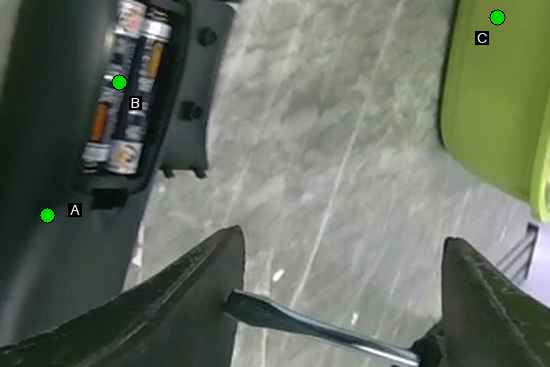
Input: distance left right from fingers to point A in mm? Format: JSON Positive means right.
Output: {"right_mm": -75}
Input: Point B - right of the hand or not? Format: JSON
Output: {"estimate": false}
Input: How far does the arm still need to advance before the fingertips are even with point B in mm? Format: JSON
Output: {"estimate_mm": 42}
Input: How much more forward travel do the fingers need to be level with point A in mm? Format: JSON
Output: {"estimate_mm": 13}
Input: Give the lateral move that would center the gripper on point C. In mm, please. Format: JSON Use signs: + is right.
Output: {"right_mm": 75}
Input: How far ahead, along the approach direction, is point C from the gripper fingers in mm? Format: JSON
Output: {"estimate_mm": 220}
